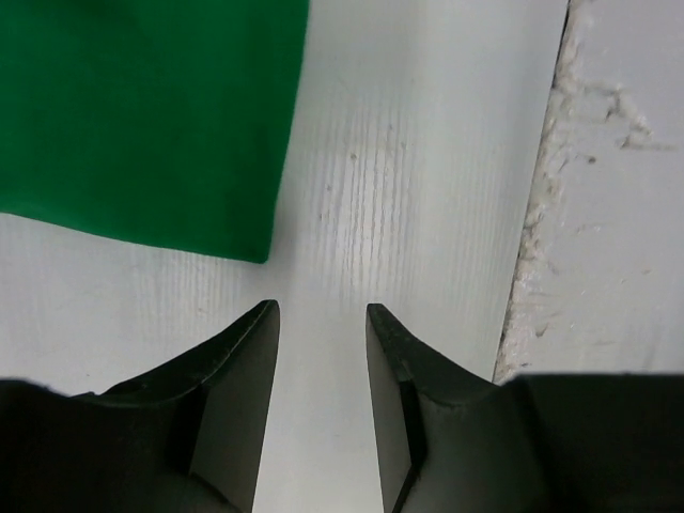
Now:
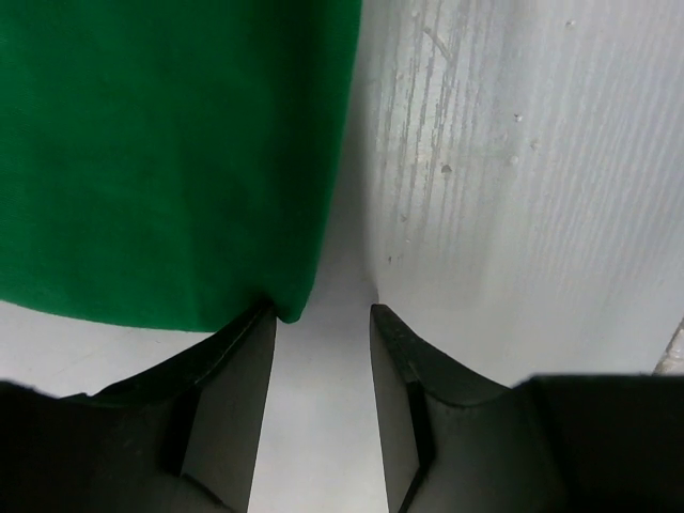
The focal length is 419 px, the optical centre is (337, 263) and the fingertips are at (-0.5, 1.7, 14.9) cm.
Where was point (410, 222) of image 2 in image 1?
[334, 191]
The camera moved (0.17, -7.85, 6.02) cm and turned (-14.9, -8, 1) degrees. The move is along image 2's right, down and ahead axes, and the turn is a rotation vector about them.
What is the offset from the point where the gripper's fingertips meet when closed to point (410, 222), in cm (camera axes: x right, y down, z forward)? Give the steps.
In image 1: (334, 191)
Lens distortion: small
Corrected for the turn = (334, 191) rotated by (14.9, 8, -1) degrees = (393, 69)
Shift in y = 69 - 222 = -153 px
Pixels from centre = 69 - 263 = -194 px
Depth = (focal length * move down - pixels from centre * move ahead) / shift = (419 * (-7.85) - (-194) * 6.02) / (-153) = (-3289.15 - (-1167.88)) / (-153) = -2121.27 / (-153) = 13.9 cm
Right of the camera = (x - centre x) * depth / focal length = (410 - 337) * 13.9 / 419 = 2.4 cm
Down from the camera = (y - centre y) * depth / focal length = (222 - 263) * 13.9 / 419 = -1.4 cm
From the fingertips = (right, down, depth) - fingertips = (2.4, -1.4, 13.9) - (-0.5, 1.7, 14.9) = (2.9, -3.1, -1.0) cm
Would the fingertips close on that exact spot? no
